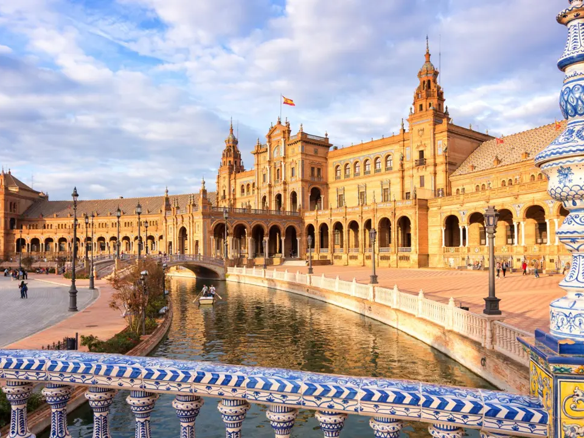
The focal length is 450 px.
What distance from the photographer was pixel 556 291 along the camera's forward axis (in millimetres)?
23104

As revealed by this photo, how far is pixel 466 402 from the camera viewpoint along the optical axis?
2.65 m

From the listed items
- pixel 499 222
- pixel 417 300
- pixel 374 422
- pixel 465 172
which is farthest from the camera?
pixel 465 172

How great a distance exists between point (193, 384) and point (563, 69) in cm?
326

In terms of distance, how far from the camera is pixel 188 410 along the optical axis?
3149 mm

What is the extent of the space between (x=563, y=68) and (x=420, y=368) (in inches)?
511

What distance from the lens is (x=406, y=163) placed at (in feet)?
188

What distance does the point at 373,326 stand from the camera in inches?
817

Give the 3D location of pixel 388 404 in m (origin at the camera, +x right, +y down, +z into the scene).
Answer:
(0.59, 1.13, 2.77)

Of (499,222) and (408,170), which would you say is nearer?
(499,222)

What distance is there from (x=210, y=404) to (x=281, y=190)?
5769 centimetres

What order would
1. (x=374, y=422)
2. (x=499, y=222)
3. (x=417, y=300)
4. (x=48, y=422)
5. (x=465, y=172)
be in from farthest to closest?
(x=465, y=172) → (x=499, y=222) → (x=417, y=300) → (x=48, y=422) → (x=374, y=422)

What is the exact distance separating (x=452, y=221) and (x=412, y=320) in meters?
34.4

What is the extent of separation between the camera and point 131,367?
3.23 meters

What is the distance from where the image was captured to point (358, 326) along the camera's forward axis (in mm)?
21085

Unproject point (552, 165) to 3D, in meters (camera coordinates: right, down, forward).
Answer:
(1.58, -0.33, 2.72)

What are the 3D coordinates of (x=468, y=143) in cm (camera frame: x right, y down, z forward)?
(2160, -928, 5529)

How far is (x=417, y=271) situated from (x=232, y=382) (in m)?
42.0

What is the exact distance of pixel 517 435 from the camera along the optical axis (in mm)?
2622

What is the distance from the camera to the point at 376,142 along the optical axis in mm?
61075

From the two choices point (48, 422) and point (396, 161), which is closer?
point (48, 422)

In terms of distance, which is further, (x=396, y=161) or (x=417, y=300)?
(x=396, y=161)

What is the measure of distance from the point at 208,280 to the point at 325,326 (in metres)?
31.6
